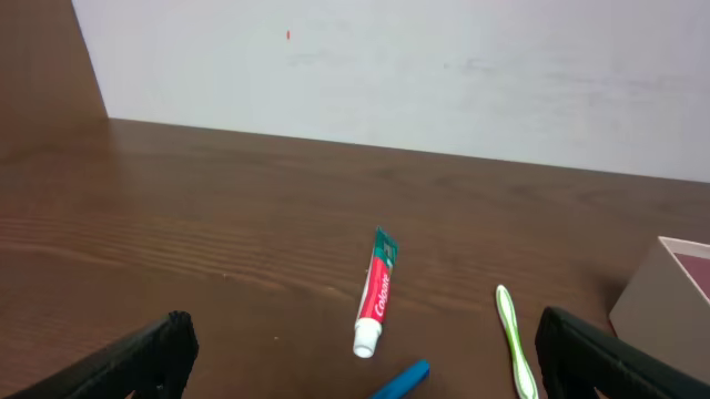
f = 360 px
Q: The box located at (659, 316) closer than 200 millimeters to the fingertips?
A: No.
Q: How far past the fingertips, in the pointing direction, is the toothbrush located at (506, 319) in mm?
A: 159 millimeters.
Q: The toothpaste tube located at (375, 294) closer than 300 millimeters to the fingertips?
A: Yes.
Q: Side offset from my fingertips to the toothbrush located at (506, 319) in mm?
A: Right by 127 millimeters.
